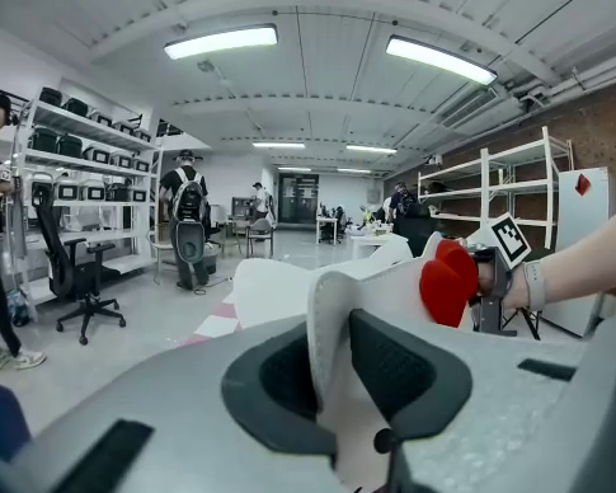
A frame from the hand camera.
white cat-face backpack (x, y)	no white cat-face backpack in this image
